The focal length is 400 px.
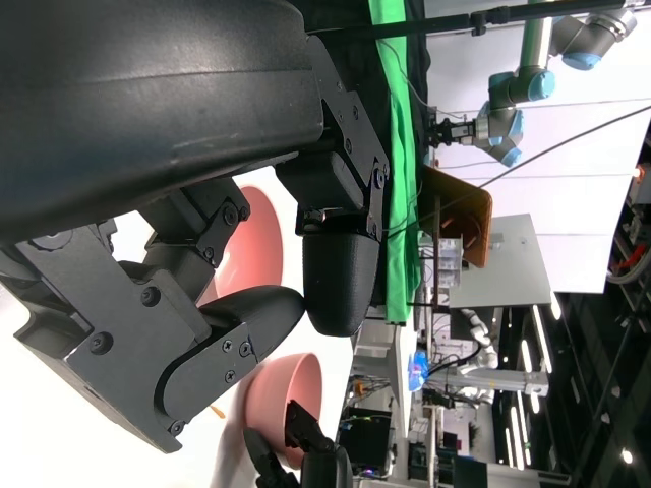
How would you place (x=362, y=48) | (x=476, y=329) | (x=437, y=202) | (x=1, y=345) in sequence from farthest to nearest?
(x=476, y=329)
(x=437, y=202)
(x=362, y=48)
(x=1, y=345)

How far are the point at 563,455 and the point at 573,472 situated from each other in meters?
0.197

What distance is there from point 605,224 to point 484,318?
1368 millimetres

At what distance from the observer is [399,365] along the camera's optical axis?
1.344m

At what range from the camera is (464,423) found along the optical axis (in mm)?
5043

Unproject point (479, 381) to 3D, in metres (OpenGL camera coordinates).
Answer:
(1.084, -1.007, -2.926)

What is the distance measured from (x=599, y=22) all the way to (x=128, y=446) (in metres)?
1.819

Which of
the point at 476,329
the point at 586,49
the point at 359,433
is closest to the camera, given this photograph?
the point at 586,49

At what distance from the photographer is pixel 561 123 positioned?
6.197ft

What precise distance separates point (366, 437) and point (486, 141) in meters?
1.901

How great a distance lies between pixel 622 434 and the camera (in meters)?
4.305

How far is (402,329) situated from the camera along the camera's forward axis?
4.369ft

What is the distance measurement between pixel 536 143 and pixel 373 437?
1.891 meters

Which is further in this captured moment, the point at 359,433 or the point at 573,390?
the point at 573,390

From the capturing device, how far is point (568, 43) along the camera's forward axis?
1477 mm

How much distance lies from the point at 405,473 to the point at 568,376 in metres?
2.803

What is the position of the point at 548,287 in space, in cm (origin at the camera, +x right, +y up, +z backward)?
(75.1, -14.9, -138.2)

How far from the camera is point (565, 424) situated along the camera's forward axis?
528.7 cm

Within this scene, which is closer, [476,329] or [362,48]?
[362,48]

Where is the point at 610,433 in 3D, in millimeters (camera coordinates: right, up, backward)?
(3162, -2147, -4509)

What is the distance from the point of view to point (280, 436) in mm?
397

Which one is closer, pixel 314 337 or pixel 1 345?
pixel 1 345

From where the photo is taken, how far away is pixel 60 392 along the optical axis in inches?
8.70
